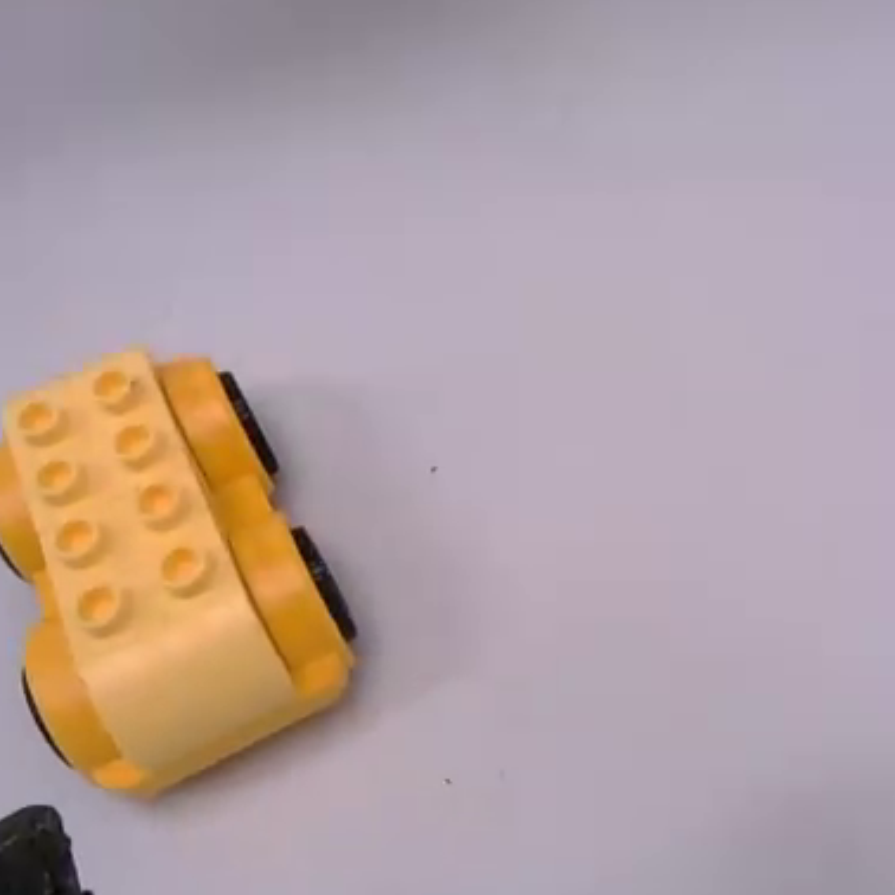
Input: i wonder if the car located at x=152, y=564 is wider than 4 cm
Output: yes
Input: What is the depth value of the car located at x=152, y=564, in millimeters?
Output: It's 173 mm away.
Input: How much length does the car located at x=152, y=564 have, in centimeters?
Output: Probably 8.8 cm.
